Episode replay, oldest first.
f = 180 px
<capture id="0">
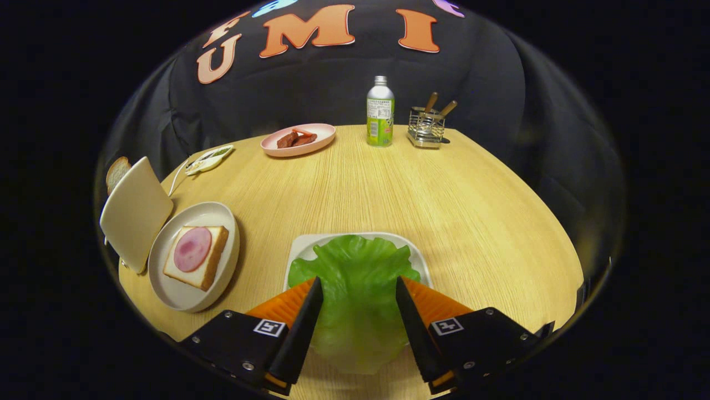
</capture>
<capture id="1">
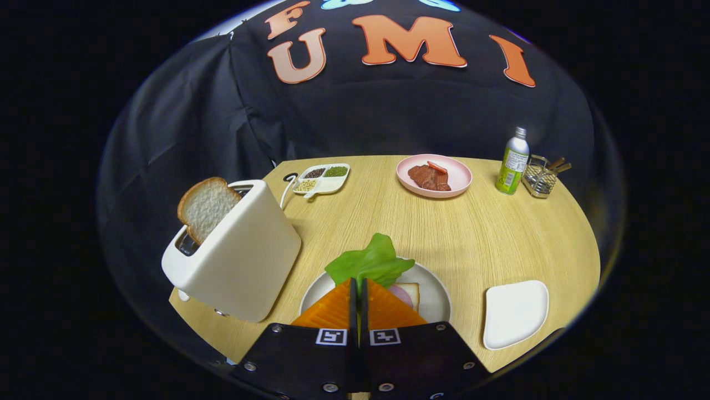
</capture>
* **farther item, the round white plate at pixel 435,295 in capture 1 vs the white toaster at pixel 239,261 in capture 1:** The round white plate.
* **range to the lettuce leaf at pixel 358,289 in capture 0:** 0.14 meters.
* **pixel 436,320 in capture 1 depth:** 0.17 meters.
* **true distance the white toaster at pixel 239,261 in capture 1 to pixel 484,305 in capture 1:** 0.34 meters.
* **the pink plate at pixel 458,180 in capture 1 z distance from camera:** 0.43 meters.
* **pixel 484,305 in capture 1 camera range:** 0.18 meters.
